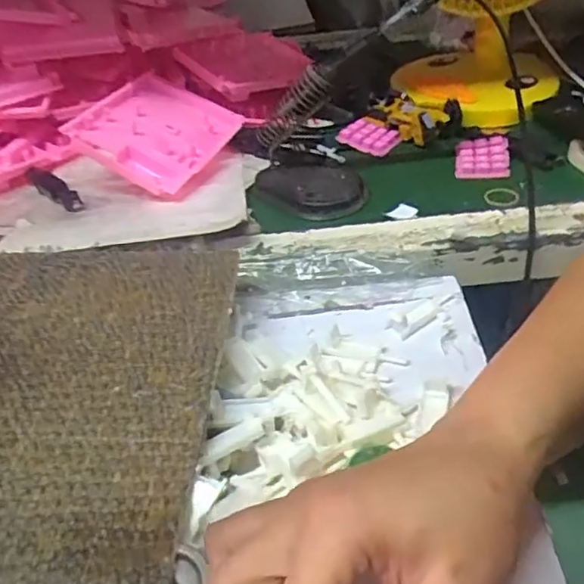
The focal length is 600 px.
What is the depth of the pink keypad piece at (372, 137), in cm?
65.8
